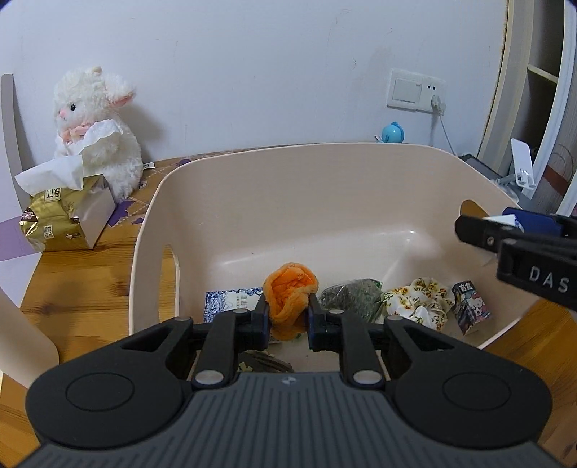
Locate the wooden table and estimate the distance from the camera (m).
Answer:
(72, 288), 0.238 m

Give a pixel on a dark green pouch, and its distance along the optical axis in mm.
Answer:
[351, 293], 220 mm

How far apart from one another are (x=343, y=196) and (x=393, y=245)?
9.2cm

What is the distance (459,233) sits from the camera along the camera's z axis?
0.13 metres

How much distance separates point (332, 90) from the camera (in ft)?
1.53

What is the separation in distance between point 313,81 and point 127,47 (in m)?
0.35

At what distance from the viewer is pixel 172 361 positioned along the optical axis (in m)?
0.07

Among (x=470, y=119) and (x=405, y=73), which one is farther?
(x=470, y=119)

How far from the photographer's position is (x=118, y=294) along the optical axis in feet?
0.79

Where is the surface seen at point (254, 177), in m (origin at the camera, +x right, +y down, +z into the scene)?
(-0.030, -0.050, 0.231)

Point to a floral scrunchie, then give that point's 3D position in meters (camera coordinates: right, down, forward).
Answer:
(420, 296), at (0.119, 0.056, 0.220)

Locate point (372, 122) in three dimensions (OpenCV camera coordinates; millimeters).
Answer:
(181, -247, 533)

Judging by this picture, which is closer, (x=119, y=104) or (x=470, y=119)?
(x=119, y=104)

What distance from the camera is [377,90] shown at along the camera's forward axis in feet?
1.59

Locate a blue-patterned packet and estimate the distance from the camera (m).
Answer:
[230, 298], 0.218 m

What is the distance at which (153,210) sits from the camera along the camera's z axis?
15.9cm

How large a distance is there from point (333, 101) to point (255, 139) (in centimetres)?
17.3

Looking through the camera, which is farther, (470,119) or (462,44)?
(470,119)

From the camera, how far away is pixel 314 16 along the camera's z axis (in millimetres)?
358

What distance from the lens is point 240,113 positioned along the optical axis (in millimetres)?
459

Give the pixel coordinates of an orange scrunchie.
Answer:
(288,288)

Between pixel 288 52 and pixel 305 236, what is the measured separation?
345mm

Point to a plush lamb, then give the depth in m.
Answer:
(97, 126), 0.295 m
